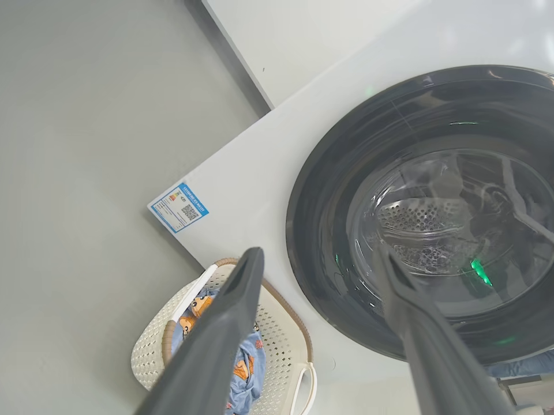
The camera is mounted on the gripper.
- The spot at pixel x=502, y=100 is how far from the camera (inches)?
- Roughly 11.7 in from the viewpoint.
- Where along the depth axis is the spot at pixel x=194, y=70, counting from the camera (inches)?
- 37.0 in from the camera.
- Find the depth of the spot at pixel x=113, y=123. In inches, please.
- Somewhere near 24.6 in.
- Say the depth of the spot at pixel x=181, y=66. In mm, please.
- Somewhere near 892 mm.
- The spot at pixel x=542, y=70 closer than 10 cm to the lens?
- No
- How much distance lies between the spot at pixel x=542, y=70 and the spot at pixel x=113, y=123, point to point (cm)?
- It comes to 71.4 cm.
